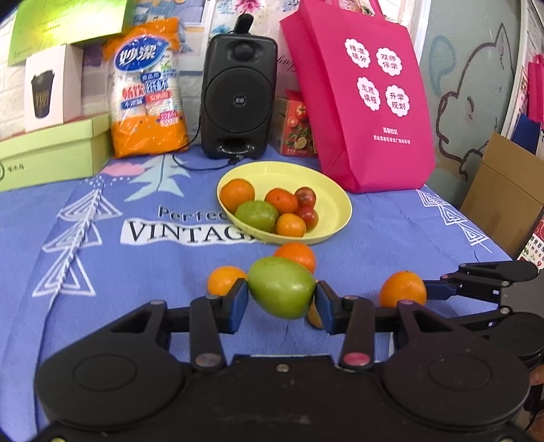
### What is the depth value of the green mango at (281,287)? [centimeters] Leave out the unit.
13.4

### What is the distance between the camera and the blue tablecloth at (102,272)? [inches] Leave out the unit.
7.5

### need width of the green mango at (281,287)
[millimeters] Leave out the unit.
40

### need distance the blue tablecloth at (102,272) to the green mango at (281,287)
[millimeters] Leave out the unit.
178

